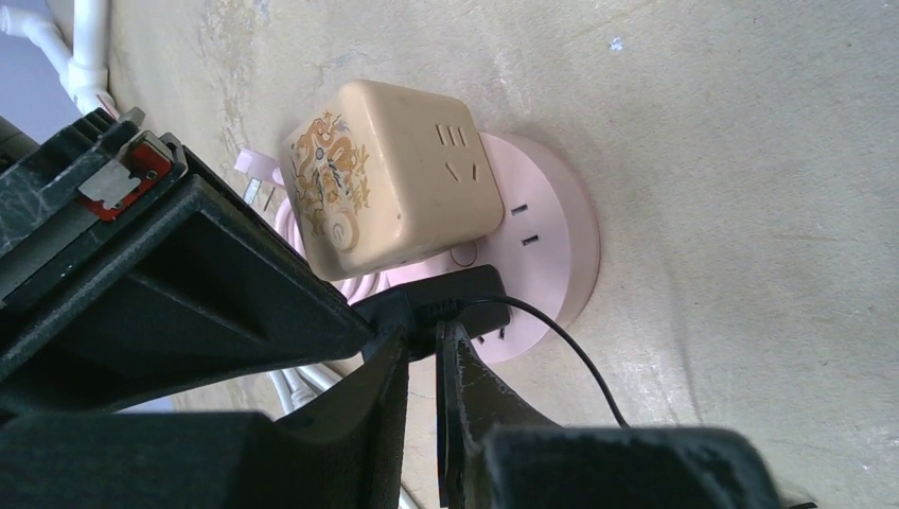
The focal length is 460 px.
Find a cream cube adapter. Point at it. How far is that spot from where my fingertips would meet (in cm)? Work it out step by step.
Where the fingertips would meet: at (431, 333), depth ≈ 14.8 cm
Cream cube adapter: at (388, 175), depth ≈ 13.7 cm
Forward = object depth - fingertip depth = 13.7 - 14.8 = -1.1 cm
Right of the fingertips ≈ -1.2 cm
Down from the fingertips ≈ -4.9 cm
Total distance = √(forward² + right² + down²) = √((-1.1)² + (-1.2)² + (-4.9)²) = 5.2 cm
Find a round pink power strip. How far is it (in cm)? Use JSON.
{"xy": [541, 248], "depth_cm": 17.2}
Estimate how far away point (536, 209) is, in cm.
17.0
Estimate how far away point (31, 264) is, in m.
0.099
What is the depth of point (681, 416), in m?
0.180
